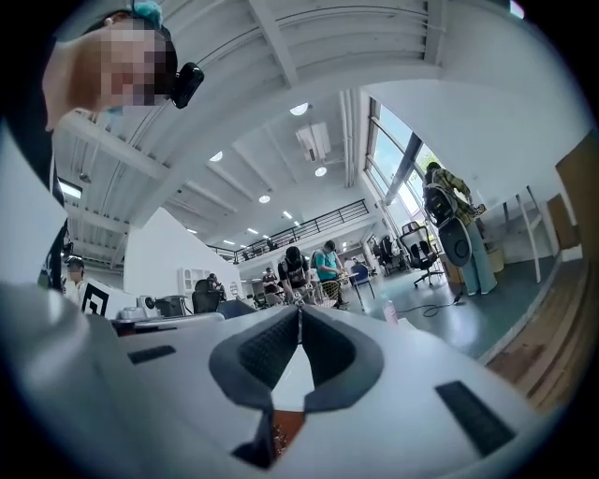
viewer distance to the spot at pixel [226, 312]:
1.57 m.
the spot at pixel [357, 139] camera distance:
3.95 m.
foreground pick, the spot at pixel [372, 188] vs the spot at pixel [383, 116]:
The spot at pixel [383, 116].
